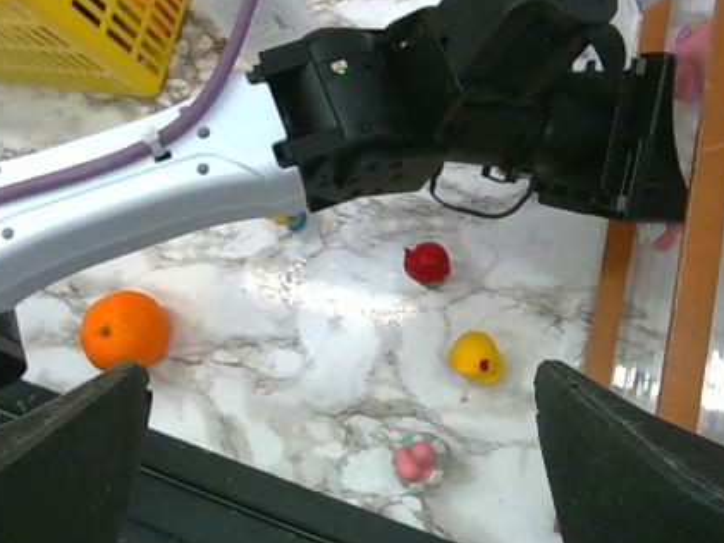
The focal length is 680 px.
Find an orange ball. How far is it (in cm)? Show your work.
Location: (126, 327)
Opposite edges: (81, 331), (170, 327)
Size in pixels = √((170 - 81)² + (331 - 327)²) = 89 px
Real size ≈ 7.5 cm
Depth = focal length · real size / size in pixels = 680 · 7.5 / 89 = 57.3 cm
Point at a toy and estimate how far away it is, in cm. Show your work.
Location: (473, 354)
Opposite edges: (454, 345), (502, 369)
Size in pixels = √((502 - 454)² + (369 - 345)²) = 54 px
Real size ≈ 4.1 cm
Depth = focal length · real size / size in pixels = 680 · 4.1 / 54 = 51.6 cm
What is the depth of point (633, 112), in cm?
39.8
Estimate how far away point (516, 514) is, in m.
0.511
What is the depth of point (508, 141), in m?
0.376
